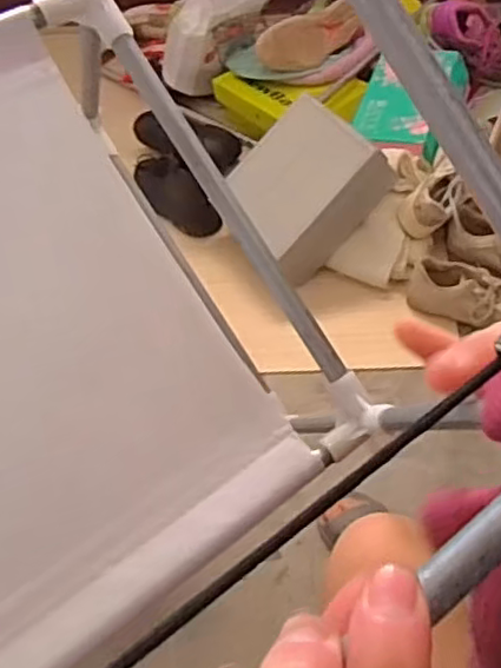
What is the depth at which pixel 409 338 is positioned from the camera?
282mm

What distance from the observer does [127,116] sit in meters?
1.740

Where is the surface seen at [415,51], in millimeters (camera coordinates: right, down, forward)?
(45, -76, 189)

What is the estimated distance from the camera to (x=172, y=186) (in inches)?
59.40

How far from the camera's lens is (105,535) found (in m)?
0.385

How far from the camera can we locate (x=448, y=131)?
19.1 centimetres

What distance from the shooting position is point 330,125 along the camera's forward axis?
136.7 centimetres

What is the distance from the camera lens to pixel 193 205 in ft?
5.006

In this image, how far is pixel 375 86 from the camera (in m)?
1.521

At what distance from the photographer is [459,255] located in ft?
4.486
